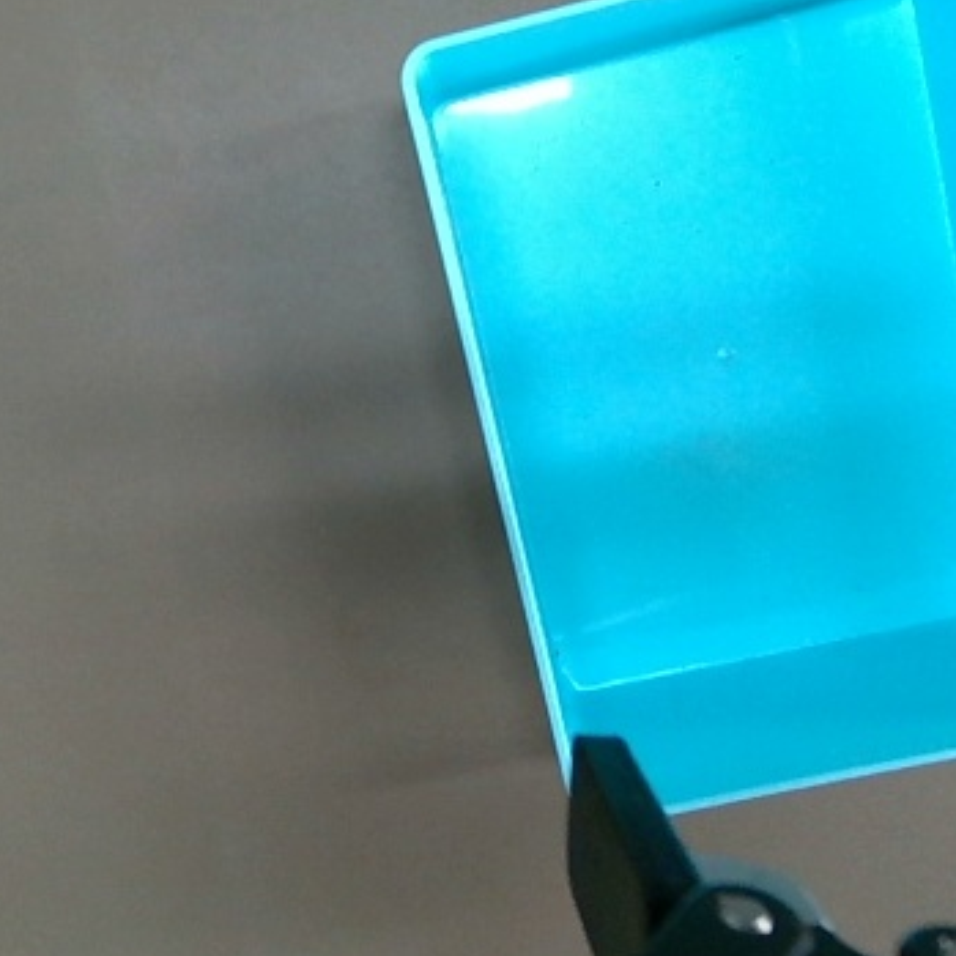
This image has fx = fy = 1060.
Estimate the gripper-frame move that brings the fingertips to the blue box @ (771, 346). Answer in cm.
right 21.5, up 3.5 and forward 33.2
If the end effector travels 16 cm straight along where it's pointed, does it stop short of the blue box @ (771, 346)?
Yes
